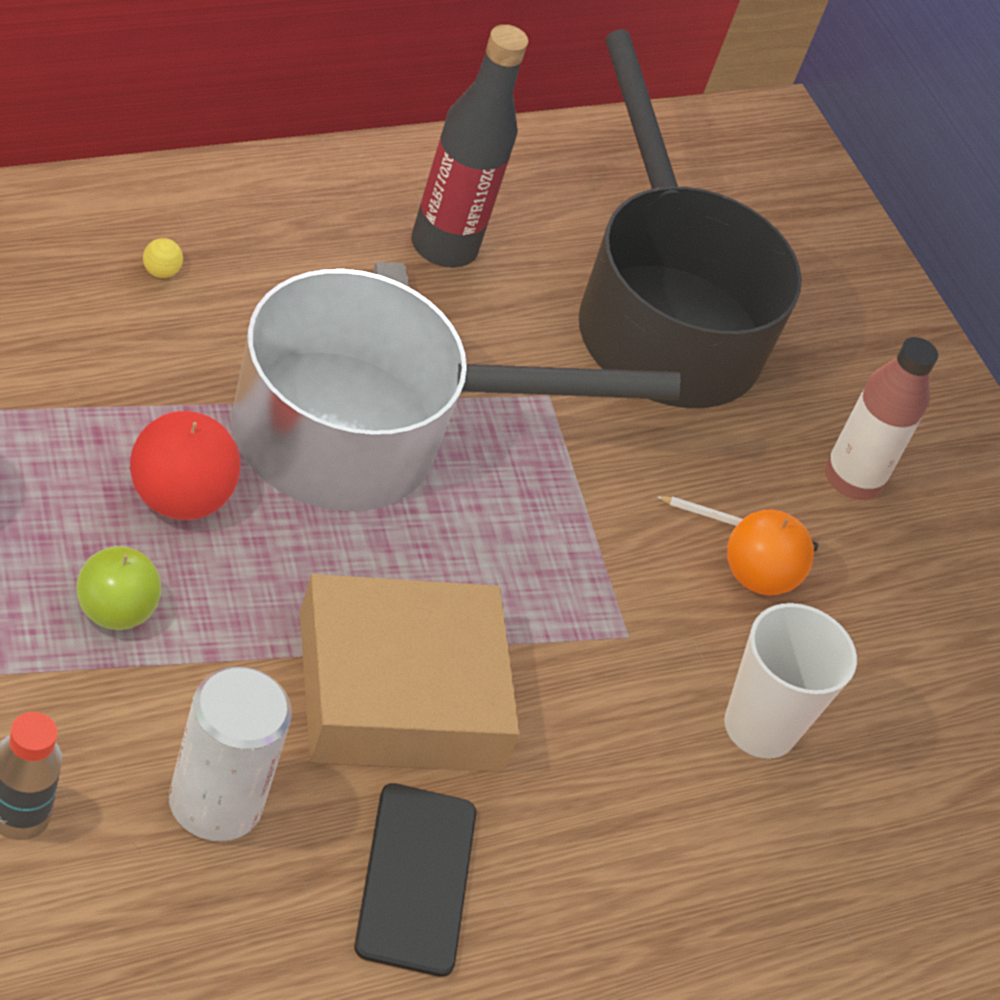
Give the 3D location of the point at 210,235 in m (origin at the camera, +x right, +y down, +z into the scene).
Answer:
(-0.242, -0.221, 2.167)

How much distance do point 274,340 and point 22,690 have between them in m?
0.382

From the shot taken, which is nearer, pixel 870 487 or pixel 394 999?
pixel 394 999

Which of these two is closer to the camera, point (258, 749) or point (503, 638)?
point (258, 749)

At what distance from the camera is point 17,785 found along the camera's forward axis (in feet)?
5.600

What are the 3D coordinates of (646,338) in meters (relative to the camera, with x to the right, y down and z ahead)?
(0.120, -0.132, 2.121)

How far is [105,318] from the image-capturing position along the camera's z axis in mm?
2079

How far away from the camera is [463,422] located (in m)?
2.099

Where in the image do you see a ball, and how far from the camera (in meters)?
[163,258], 2.098 meters

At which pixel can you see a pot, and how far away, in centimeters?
(373, 382), 209.8 centimeters

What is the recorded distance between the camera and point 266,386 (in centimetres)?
194.7

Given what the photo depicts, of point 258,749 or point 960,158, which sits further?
point 960,158

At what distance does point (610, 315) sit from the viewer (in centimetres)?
214.0

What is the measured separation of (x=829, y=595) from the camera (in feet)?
6.807

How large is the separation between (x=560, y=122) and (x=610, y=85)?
0.909 feet

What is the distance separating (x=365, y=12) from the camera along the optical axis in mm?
2410

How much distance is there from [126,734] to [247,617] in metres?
0.142

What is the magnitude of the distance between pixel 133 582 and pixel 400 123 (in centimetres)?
83.6

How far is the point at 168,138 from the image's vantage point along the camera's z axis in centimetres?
243.9
